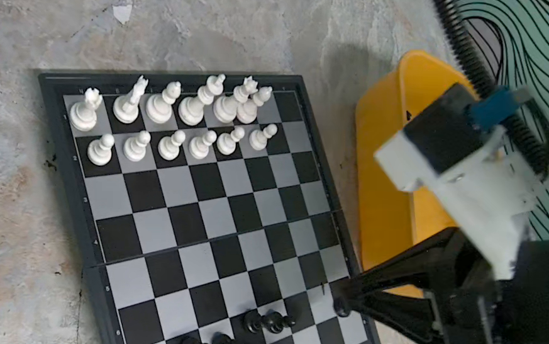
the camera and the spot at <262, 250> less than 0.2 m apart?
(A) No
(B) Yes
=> A
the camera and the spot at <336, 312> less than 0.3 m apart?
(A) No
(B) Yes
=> A
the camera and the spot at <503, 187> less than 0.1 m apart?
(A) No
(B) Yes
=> A
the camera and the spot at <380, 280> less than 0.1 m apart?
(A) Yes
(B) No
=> B
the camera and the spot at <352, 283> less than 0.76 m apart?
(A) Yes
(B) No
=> A
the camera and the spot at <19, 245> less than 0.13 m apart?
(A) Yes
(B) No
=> B
